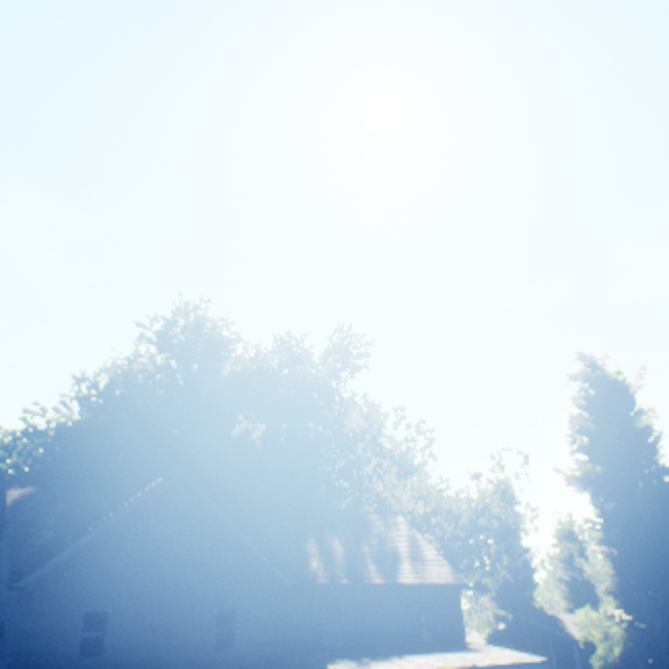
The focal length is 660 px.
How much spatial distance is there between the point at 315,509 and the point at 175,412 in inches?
591

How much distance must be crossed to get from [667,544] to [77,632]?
22.8m

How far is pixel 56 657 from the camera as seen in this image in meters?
23.9

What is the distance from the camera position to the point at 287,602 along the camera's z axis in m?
29.0

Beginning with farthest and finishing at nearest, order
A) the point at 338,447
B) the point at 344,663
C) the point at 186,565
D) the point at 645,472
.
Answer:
the point at 338,447
the point at 645,472
the point at 186,565
the point at 344,663

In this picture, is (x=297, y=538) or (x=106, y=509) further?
(x=297, y=538)

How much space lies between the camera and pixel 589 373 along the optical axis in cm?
3189

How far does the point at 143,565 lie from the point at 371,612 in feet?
35.3

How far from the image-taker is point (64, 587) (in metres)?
24.8

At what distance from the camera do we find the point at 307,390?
47080mm

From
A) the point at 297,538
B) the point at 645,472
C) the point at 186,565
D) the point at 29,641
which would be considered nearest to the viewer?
the point at 29,641

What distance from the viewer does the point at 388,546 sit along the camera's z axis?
3539 cm

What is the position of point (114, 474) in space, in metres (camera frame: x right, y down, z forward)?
(-12.72, 8.23, 40.00)

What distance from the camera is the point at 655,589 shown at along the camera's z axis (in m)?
27.4

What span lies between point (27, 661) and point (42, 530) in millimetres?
5118

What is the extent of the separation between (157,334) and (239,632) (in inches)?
1105

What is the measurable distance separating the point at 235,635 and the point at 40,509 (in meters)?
9.57

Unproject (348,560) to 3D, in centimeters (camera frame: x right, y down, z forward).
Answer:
(81, 1091, 3251)

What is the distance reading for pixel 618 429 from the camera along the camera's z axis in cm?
2950

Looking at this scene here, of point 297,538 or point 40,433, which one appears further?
point 40,433

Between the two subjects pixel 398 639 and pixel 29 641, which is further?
pixel 398 639

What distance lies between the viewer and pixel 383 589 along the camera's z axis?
1248 inches

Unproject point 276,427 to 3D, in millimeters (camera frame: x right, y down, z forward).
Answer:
(-4262, 7227, 51670)
